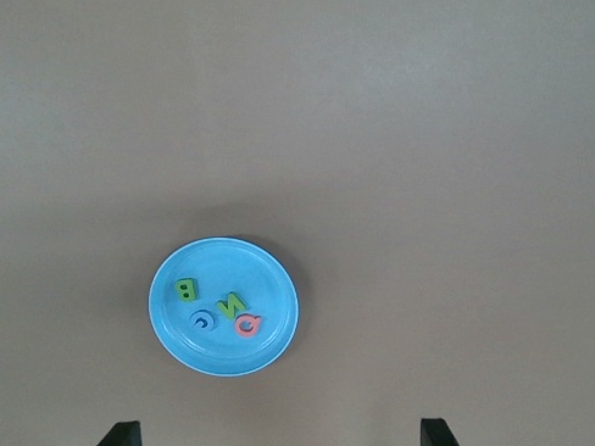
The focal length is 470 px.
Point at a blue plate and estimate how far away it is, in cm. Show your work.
Position in the image: (211, 266)
Opposite edges: (149, 307), (298, 307)
Size in the image = 298 - 149 = 149 px
Real size ~ 19.7 cm
Depth = focal length * real size / size in the image = 470 * 19.7 / 149 = 62.1 cm
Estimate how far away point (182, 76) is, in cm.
57.1
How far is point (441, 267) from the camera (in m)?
0.632
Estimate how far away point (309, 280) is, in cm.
64.1
